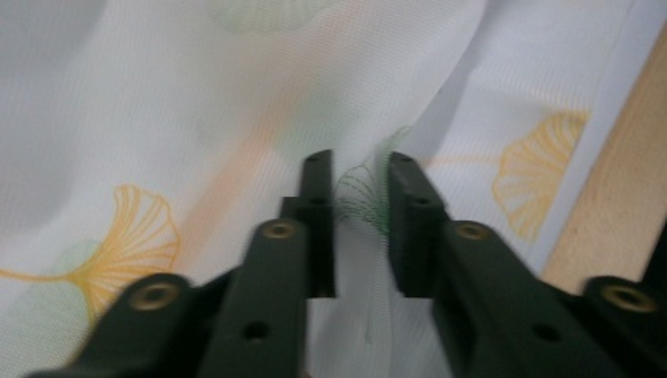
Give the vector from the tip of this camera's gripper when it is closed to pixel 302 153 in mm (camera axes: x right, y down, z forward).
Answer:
(-20, -14, 4)

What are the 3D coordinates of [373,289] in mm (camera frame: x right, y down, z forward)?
(12, 30, 103)

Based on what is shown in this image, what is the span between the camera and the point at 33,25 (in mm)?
133

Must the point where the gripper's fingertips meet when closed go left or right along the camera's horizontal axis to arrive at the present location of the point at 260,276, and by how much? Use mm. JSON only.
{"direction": "left", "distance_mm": 23}

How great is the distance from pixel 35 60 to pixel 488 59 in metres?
0.18

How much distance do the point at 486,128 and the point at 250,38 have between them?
0.10 m

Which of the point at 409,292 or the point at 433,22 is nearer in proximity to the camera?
the point at 409,292

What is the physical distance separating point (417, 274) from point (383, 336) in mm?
32

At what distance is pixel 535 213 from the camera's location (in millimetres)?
112

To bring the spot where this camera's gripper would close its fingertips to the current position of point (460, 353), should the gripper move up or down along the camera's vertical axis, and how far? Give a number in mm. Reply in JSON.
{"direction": "down", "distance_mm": 30}

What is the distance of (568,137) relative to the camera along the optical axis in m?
0.12

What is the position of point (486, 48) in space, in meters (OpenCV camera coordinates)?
(0.060, -0.055, 0.133)

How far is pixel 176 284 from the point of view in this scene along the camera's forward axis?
0.06 metres

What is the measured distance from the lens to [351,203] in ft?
0.36

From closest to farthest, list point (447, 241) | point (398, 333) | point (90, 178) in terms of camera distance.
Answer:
point (447, 241)
point (398, 333)
point (90, 178)

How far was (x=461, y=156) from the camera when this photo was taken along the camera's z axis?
111 mm

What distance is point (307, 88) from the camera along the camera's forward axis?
5.01 inches

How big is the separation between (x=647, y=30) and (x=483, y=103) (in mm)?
73

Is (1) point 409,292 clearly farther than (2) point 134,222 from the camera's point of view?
No

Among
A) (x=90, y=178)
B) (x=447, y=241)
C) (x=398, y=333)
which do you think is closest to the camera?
(x=447, y=241)

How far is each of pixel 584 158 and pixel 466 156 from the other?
0.145 ft

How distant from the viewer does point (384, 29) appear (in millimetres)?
132

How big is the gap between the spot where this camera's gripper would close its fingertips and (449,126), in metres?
0.04

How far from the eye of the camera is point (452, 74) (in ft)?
0.40

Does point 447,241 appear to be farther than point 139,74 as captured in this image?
No

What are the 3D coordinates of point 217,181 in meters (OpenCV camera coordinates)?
(-0.038, -0.002, 0.113)

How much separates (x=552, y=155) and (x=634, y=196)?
44 millimetres
